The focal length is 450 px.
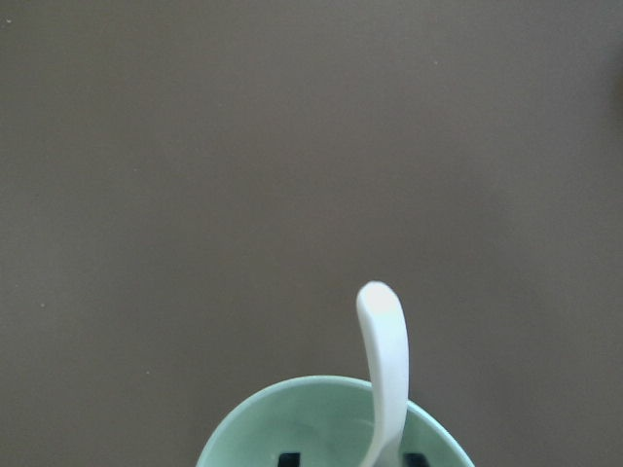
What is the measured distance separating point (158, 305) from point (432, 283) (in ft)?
0.551

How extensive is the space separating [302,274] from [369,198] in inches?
2.24

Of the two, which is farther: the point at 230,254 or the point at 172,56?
the point at 172,56

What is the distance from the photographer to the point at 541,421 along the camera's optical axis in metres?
0.213

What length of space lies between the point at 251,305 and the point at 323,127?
11.1 cm

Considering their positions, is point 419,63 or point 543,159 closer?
point 543,159

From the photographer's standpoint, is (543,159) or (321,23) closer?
(543,159)

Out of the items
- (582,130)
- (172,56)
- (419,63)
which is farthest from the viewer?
(172,56)

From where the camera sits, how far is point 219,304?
270mm

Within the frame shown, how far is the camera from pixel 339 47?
0.845ft

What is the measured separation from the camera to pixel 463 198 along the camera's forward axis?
0.758 feet

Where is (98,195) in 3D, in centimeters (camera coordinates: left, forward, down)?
(14.4, 30.3, -2.5)

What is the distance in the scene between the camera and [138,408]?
0.282 m

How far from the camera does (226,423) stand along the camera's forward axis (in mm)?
210

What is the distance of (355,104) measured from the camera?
9.92 inches

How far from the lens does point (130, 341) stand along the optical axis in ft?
0.943

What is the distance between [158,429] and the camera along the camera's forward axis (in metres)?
0.277

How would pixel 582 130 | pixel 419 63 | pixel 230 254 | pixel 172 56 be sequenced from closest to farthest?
pixel 582 130, pixel 419 63, pixel 230 254, pixel 172 56

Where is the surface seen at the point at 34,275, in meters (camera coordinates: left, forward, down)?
(0.195, 0.315, 0.031)

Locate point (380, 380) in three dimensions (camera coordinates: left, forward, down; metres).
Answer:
(-0.034, 0.225, 0.074)

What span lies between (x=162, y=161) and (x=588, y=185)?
241 mm

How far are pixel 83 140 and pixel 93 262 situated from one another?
8.5 centimetres

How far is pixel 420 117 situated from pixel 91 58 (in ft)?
0.756
